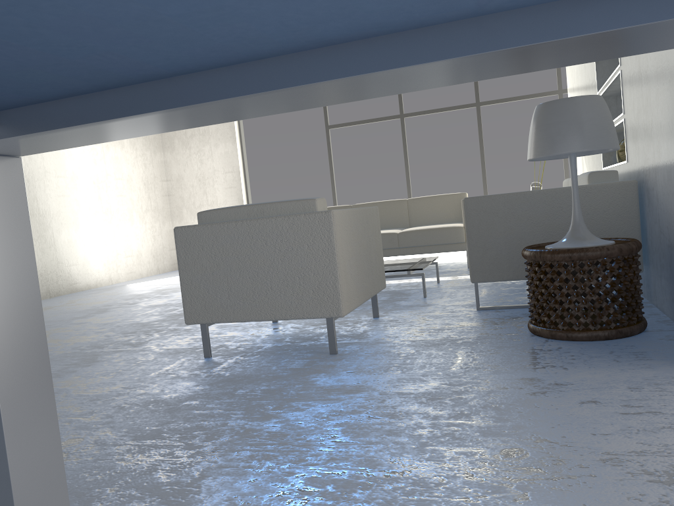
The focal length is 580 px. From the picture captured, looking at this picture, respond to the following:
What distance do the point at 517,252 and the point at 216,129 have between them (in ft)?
20.0

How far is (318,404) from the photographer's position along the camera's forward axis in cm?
180

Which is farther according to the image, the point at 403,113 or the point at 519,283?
the point at 403,113

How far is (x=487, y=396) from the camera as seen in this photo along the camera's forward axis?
1.71 meters

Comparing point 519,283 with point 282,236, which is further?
point 519,283

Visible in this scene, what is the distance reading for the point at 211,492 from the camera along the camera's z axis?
128cm

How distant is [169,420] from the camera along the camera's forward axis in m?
1.80

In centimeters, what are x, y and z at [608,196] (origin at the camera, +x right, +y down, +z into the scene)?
(128, -27, 276)

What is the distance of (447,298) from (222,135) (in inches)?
216

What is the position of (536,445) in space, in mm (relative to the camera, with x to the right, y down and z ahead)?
(459, 443, 1342)

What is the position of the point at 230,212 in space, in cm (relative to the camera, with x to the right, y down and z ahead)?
(-47, -18, 255)

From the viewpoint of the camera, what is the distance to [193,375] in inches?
91.4

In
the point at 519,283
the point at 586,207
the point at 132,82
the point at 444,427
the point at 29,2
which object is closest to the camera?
the point at 29,2

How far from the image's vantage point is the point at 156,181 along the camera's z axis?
8268mm

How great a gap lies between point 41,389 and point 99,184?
6757 mm

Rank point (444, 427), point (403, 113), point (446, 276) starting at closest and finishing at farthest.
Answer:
point (444, 427)
point (446, 276)
point (403, 113)

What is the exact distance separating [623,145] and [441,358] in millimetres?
2262

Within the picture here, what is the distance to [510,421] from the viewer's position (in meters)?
1.50

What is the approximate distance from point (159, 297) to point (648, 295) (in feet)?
12.9

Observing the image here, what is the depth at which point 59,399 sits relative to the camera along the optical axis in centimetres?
217

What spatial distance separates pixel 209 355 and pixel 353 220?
2.88ft

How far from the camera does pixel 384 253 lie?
5.17 meters
